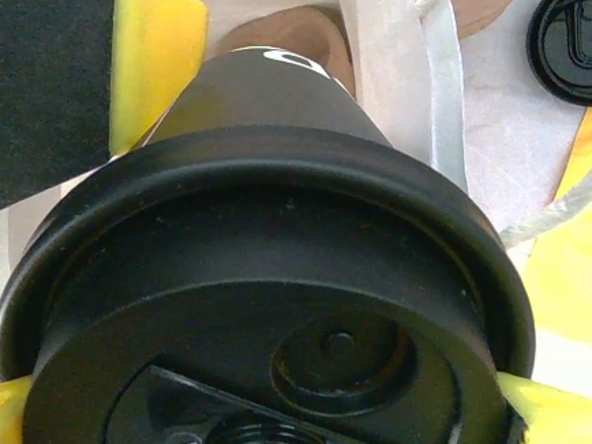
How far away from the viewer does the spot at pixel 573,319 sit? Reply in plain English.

The camera is separated from the spot at pixel 573,319 by 15.3 inches.

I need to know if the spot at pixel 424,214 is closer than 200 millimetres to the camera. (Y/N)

Y

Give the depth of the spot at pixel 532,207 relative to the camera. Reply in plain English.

The distance between the lens and the spot at pixel 532,207 is 15.2 inches.

